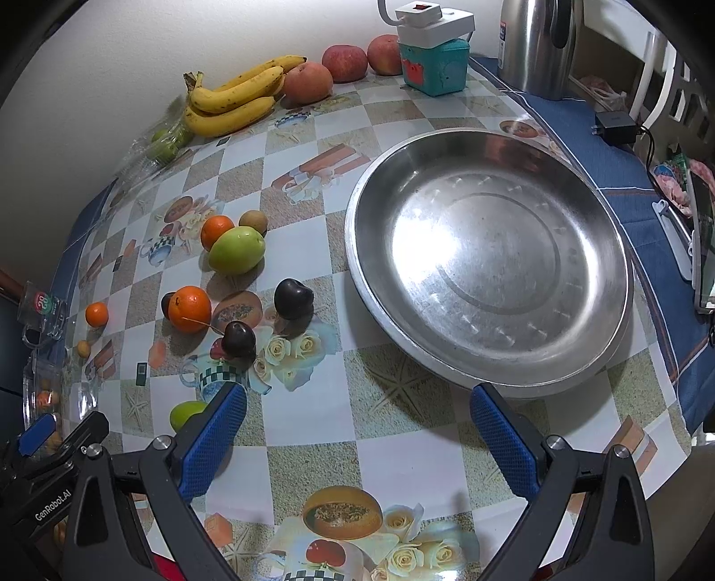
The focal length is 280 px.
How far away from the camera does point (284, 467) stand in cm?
16.6

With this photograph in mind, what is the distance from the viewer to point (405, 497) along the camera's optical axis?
0.145 meters

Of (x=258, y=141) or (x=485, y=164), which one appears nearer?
(x=485, y=164)

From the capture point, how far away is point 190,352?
212 mm

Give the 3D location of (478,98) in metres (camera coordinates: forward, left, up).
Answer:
(0.273, -0.172, 0.295)

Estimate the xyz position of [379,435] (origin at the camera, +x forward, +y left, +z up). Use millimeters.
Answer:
(165, -15, -84)

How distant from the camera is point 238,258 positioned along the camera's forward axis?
0.204m

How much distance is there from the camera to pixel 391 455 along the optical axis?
0.159 m

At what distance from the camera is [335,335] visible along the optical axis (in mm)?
195

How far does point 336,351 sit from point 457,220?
14.4cm

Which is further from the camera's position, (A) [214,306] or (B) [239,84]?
(B) [239,84]

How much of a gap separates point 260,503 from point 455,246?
248 mm

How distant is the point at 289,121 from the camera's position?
30.7 centimetres

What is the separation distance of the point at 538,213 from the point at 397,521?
0.271 metres

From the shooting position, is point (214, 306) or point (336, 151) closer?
point (214, 306)

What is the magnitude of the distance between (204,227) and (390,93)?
0.308 m

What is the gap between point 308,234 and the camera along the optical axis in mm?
232

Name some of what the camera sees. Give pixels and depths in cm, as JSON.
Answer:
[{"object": "metal plate", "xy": [489, 285], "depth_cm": 18.7}]
